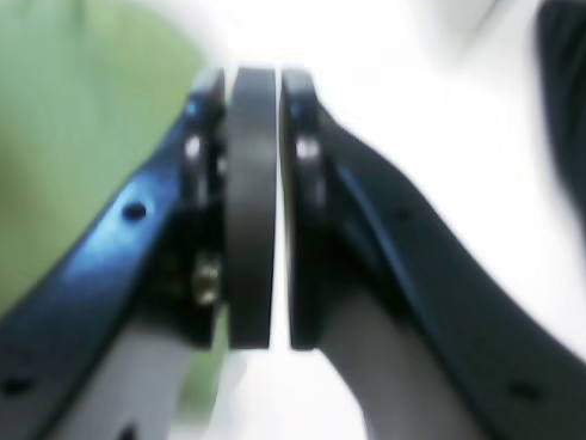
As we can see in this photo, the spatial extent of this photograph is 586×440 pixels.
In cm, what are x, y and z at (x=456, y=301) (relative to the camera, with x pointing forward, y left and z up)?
(7.0, -1.7, -0.8)

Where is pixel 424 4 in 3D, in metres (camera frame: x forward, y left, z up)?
(0.469, -0.096, 0.158)

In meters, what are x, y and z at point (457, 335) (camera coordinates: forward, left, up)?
(0.066, -0.016, -0.011)

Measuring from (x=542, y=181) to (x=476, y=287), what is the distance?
0.406 metres

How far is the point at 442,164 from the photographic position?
1.464ft

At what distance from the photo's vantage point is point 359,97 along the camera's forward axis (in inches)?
17.78

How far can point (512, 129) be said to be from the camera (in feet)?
1.491

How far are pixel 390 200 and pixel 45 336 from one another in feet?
0.146

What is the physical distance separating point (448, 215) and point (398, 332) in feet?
1.235

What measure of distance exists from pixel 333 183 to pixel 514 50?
16.53 inches

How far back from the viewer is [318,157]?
0.095 meters

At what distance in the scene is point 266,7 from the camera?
459 mm

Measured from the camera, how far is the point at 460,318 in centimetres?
6.8

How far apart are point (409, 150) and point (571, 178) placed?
4.27 inches

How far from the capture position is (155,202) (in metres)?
0.085

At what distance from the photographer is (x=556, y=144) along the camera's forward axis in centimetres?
45.1

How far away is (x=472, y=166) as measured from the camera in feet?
1.468
